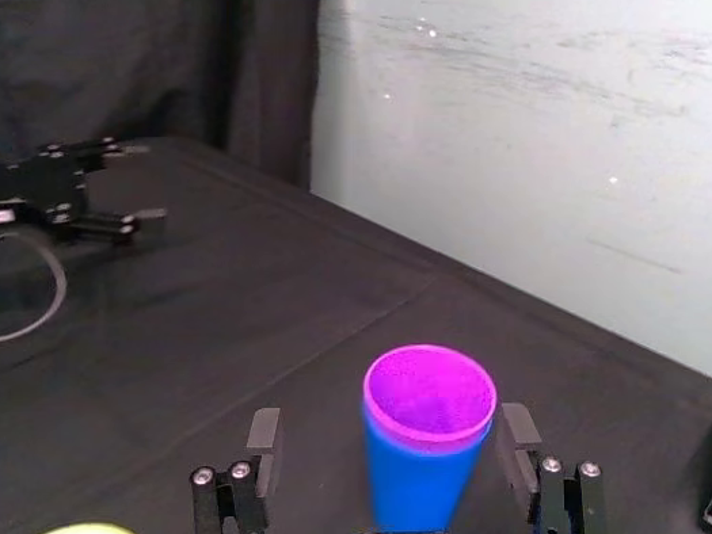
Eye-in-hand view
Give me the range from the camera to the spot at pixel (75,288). 0.483 m.
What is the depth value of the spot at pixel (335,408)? 0.370 m.
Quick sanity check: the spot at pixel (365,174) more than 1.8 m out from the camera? No.
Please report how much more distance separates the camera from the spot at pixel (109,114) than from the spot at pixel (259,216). 0.172 m.
